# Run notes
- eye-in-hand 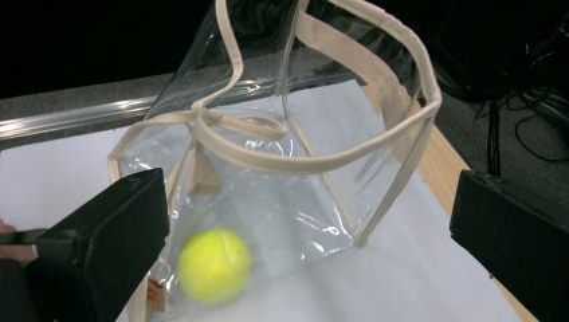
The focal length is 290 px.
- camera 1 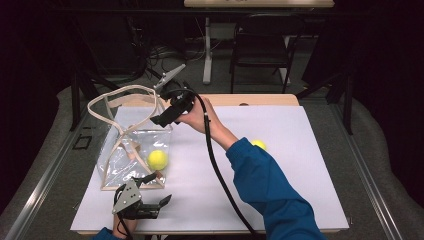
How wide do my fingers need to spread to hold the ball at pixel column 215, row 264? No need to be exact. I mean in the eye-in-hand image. 7 centimetres
